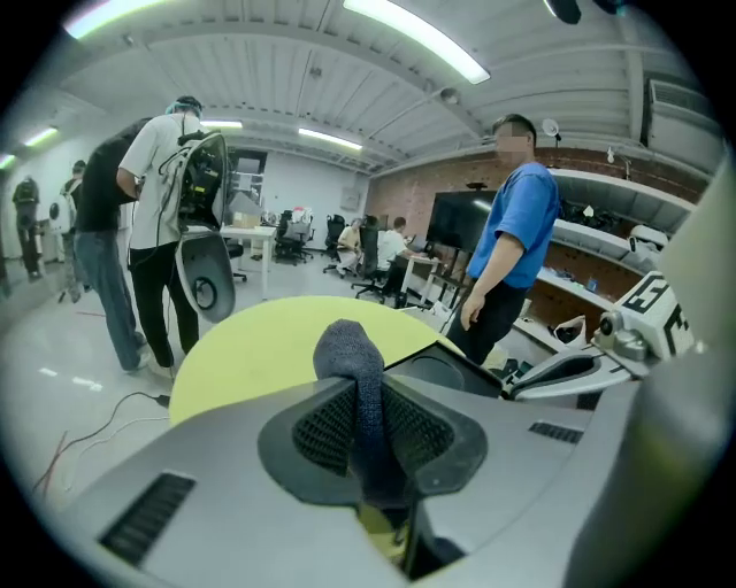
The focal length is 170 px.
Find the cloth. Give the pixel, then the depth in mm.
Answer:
(351, 360), 99 mm

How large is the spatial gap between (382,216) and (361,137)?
181.0 cm

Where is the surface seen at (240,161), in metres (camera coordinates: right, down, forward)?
(-3.351, -3.499, 3.422)

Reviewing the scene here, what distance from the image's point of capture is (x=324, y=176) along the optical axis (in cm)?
454.6

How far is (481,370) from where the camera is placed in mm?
239

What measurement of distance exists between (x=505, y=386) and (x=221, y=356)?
5.450ft

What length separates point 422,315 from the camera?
1512 millimetres

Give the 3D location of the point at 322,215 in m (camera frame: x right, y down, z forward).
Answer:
(-1.316, -2.309, 4.945)

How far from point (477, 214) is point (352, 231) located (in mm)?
2054

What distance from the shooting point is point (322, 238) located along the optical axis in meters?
5.181

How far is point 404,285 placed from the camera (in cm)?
253.5

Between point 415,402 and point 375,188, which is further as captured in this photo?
point 375,188

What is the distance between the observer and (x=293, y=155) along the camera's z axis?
13.028 ft

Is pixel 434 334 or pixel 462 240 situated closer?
pixel 434 334

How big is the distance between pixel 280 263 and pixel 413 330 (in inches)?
139.62

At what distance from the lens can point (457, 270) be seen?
2384 mm

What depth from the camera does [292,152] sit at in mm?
3548

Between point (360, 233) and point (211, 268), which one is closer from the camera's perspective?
point (211, 268)
